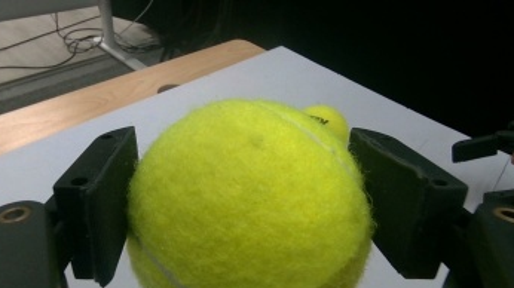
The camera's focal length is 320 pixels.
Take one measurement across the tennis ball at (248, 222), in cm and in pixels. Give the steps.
Actual span ≈ 6.8 cm
Opposite edges: (129, 222), (372, 222)
Span in pixels = 372 - 129 = 243 px
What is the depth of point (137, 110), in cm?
41.4
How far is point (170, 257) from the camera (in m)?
0.082
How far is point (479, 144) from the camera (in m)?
0.347
